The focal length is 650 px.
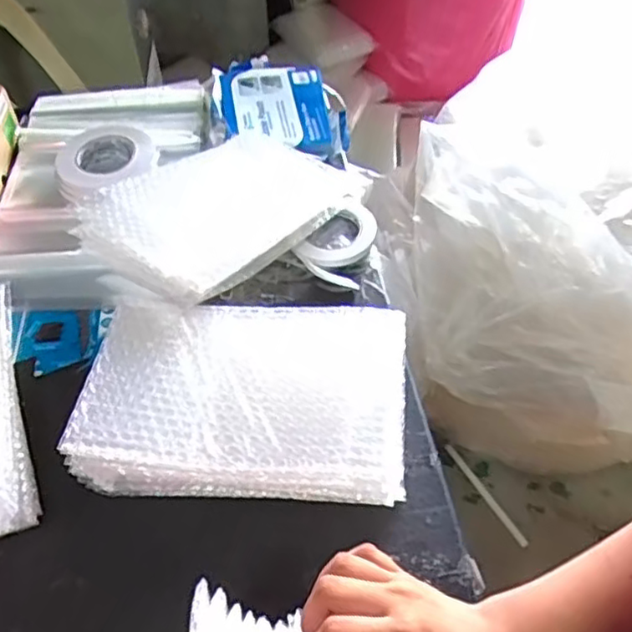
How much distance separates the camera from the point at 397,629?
34.8 cm

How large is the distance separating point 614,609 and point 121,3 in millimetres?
1327

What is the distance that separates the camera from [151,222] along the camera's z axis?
2.356 ft

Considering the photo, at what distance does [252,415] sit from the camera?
0.597 m

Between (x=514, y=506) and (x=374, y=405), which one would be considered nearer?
(x=374, y=405)

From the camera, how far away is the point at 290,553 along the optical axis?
60.1cm

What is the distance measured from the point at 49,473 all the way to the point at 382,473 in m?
0.325

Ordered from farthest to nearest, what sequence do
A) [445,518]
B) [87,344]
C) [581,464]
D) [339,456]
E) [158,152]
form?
[581,464] → [158,152] → [87,344] → [445,518] → [339,456]

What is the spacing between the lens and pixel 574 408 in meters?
0.877

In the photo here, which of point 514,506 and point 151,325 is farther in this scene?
point 514,506

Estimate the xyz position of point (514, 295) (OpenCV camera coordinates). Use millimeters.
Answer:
(263, -27, 865)

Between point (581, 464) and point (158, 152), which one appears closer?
point (158, 152)

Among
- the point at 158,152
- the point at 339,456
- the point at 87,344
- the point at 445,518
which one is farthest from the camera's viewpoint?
the point at 158,152

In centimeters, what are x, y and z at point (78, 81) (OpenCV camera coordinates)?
(-51.2, -50.5, 140.5)

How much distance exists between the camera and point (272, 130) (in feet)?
3.017

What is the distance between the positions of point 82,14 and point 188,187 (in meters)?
0.738

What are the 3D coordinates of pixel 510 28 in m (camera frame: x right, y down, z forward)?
(0.628, -0.927, 2.107)

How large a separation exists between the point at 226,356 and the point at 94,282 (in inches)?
10.08

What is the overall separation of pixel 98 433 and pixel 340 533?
23.8 centimetres

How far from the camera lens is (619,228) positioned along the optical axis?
2.751 ft

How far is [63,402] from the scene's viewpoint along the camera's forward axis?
693mm

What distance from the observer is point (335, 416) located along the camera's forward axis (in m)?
0.579

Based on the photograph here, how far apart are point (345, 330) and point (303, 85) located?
0.510 m
